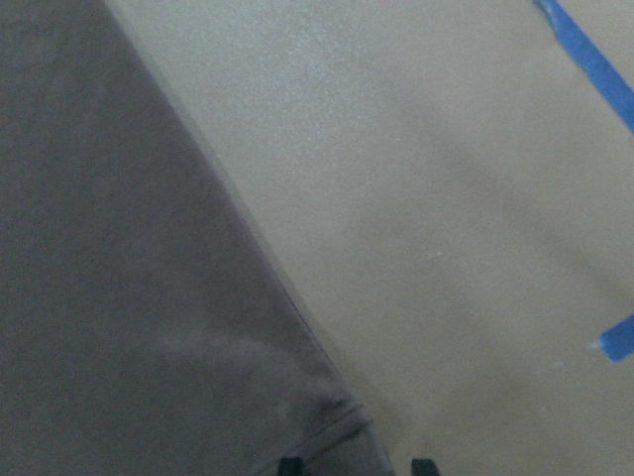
**Which lies at a shorter distance from the camera: pixel column 167, row 103 or pixel column 393, row 438?**
pixel column 393, row 438

**Which lies at a shorter distance from the camera: pixel column 390, row 398 or pixel column 368, row 44?**
pixel column 390, row 398

**Which lies at a shorter distance from the camera: pixel column 517, row 359 or pixel column 244, row 127?**
pixel column 517, row 359

**How far does pixel column 344, row 212 lie from the point of view of this shot? Use cm. Digits only.**
17.2

